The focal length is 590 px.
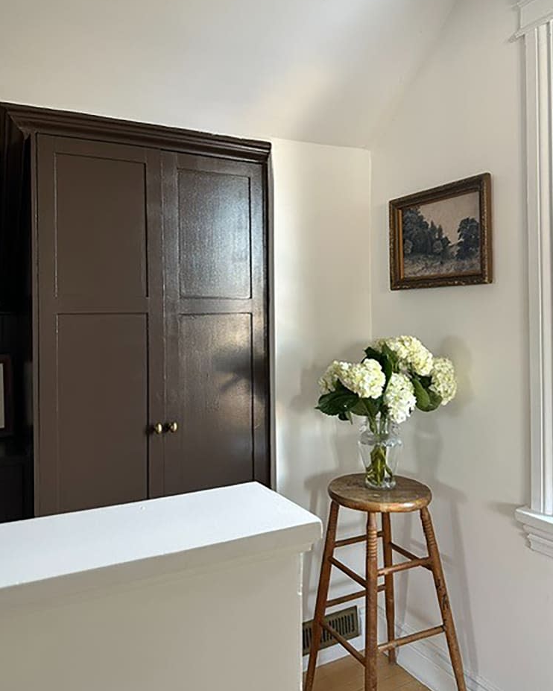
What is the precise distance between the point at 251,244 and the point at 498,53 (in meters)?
1.00

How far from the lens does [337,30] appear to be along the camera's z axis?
74.6 inches

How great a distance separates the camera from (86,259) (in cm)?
177

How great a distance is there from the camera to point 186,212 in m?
1.96

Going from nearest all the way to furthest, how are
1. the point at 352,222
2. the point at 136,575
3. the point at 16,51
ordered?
the point at 136,575 < the point at 16,51 < the point at 352,222

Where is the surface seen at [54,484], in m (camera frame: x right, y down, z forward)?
(-0.66, 0.41, 1.75)

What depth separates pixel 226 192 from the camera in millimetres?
2053

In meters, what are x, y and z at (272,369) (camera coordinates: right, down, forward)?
(-0.02, 0.09, 2.21)

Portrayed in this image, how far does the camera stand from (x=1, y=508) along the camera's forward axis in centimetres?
197

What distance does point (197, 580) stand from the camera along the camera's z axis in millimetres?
653

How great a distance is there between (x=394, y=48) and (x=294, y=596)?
193 cm

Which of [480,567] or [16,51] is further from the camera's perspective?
[480,567]

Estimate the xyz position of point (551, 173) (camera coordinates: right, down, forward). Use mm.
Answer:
(786, -492, 1677)

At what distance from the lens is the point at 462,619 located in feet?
6.72

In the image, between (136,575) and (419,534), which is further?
(419,534)

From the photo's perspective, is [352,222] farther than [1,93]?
Yes

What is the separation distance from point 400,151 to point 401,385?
95cm

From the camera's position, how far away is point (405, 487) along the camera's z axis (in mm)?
2015

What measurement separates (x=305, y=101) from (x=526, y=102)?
76 centimetres

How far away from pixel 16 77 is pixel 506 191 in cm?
151

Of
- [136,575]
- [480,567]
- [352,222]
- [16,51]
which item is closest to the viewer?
[136,575]

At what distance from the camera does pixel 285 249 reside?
2.25 meters

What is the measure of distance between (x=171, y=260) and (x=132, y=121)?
18.2 inches
